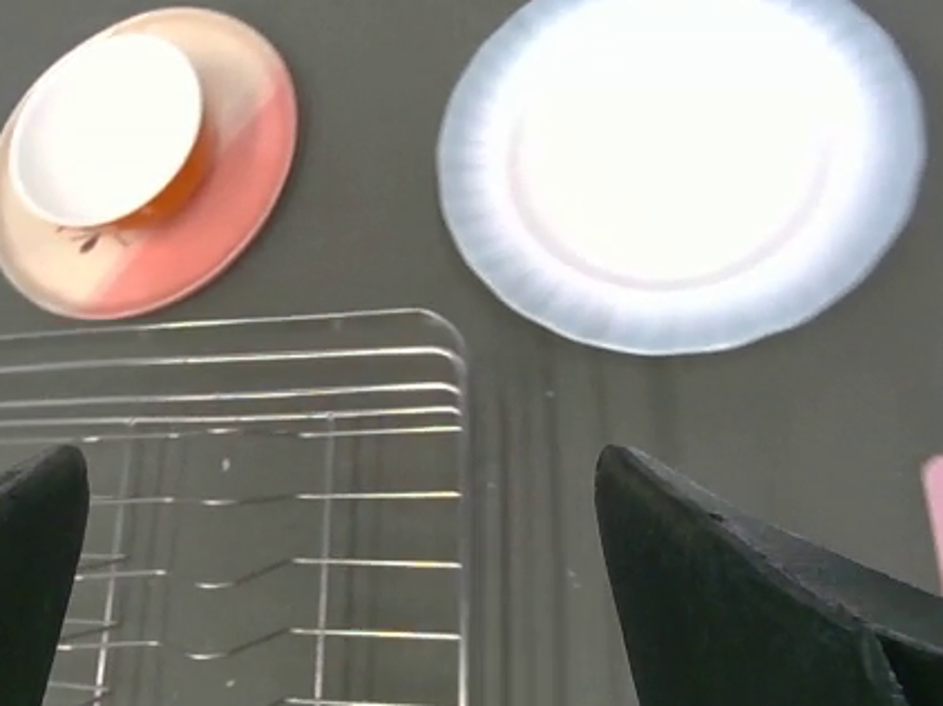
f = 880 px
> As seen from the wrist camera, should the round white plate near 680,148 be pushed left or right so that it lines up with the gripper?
left
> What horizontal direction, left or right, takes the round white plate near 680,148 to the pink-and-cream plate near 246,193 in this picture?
left
